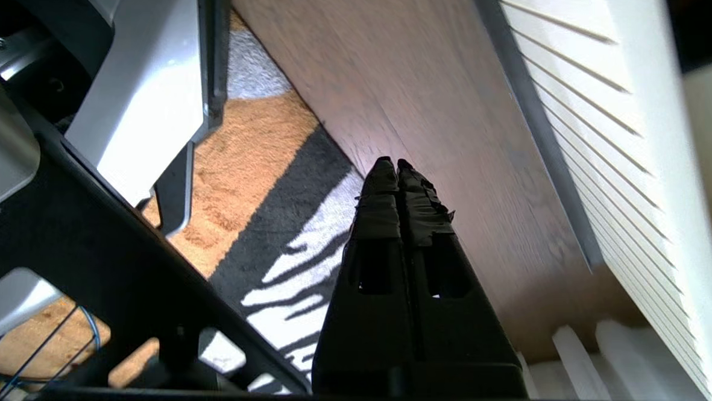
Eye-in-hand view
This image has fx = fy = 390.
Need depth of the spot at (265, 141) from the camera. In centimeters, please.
60.0 cm.
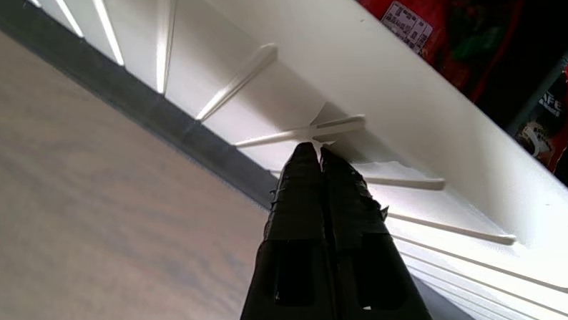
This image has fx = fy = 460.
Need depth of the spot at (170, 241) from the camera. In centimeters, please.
48.0 cm.
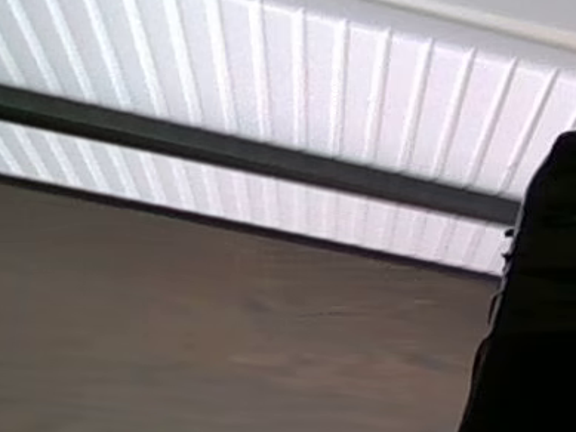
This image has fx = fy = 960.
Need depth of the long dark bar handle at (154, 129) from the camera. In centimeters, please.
62.1 cm.
